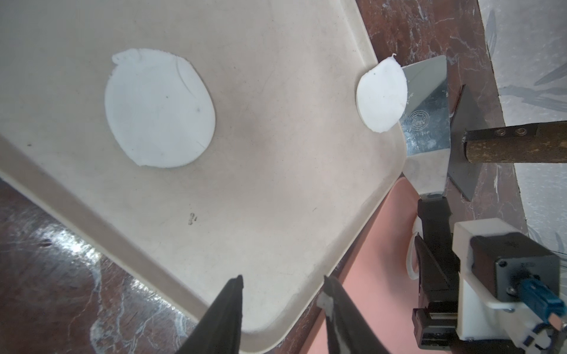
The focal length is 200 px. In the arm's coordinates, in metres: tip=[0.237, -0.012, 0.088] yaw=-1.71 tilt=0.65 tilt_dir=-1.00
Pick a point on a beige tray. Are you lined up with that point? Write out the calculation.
Beige tray: pixel (262, 213)
Spot straight below the gripper: (235, 238)
Gap right in the picture ~ 0.023 m
Gap up in the picture ~ 0.016 m
Picture right, in the arm's axes = (cos(yaw), sin(yaw)) = (cos(-1.71), sin(-1.71)) = (-0.139, -0.990)
Picture up, in the arm's axes = (-sin(yaw), cos(yaw)) = (0.990, -0.139)
Move = gap right * picture right + gap up * picture up = 0.023 * (-0.139, -0.990) + 0.016 * (0.990, -0.139) = (0.013, -0.025) m
Target = tip + move = (0.237, -0.012) + (0.013, -0.025) = (0.250, -0.037) m
Distance to move = sqrt(0.013**2 + (-0.025)**2) = 0.028 m
Lined up (within 0.02 m)? 0.028 >= 0.02, so no
